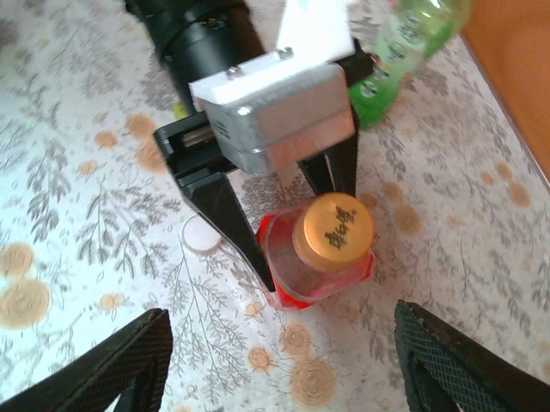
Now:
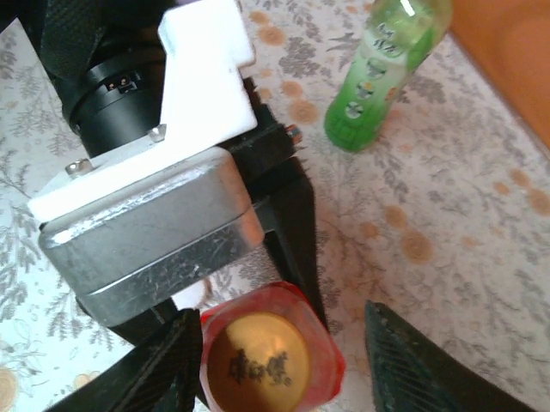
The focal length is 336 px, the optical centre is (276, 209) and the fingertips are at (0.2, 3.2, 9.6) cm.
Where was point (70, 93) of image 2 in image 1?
[169, 27]
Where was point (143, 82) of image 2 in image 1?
[227, 22]
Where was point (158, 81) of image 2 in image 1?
[240, 22]
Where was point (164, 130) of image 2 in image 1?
[291, 50]
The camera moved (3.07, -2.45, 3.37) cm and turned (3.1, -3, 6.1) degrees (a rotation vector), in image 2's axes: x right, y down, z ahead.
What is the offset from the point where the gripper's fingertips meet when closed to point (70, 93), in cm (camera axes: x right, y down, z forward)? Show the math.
Match in image 1: (169, 27)
Lens distortion: small
Without the rotation = (169, 27) rotated by (-3.1, 3, -6.1) degrees = (174, 63)
Shift in x = 174 − 70 = 104 px
Pixels from centre = 174 − 276 = -102 px
Depth = (focal length × move right − pixels from centre × move ahead) ÷ shift = (336 × 3.07 − (-102) × 3.37) ÷ 104 = (1031.52 − (-343.74)) ÷ 104 = 1375.26 ÷ 104 = 13.2 cm
Right of the camera = (x − centre x) × depth ÷ focal length = (70 − 276) × 13.2 ÷ 336 = -8.1 cm
Down from the camera = (y − centre y) × depth ÷ focal length = (93 − 209) × 13.2 ÷ 336 = -4.6 cm
Offset = (right, down, depth) − fingertips = (-8.1, -4.6, 13.2) − (0.2, 3.2, 9.6) = (-8.3, -7.8, 3.6) cm
If I closed now, would that point be between the fingertips? no
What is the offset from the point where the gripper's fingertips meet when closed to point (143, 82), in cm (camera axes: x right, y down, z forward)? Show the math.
Match in image 1: (227, 22)
Lens distortion: small
Without the rotation = (227, 22) rotated by (-3.1, 3, -6.1) degrees = (228, 51)
Shift in x = 228 − 143 = 85 px
Pixels from centre = 228 − 276 = -48 px
Depth = (focal length × move right − pixels from centre × move ahead) ÷ shift = (336 × 3.07 − (-48) × 3.37) ÷ 85 = (1031.52 − (-161.76)) ÷ 85 = 1193.28 ÷ 85 = 14.0 cm
Right of the camera = (x − centre x) × depth ÷ focal length = (143 − 276) × 14.0 ÷ 336 = -5.5 cm
Down from the camera = (y − centre y) × depth ÷ focal length = (82 − 209) × 14.0 ÷ 336 = -5.3 cm
Offset = (right, down, depth) − fingertips = (-5.5, -5.3, 14.0) − (0.2, 3.2, 9.6) = (-5.7, -8.5, 4.4) cm
If I closed now, would that point be between the fingertips? no
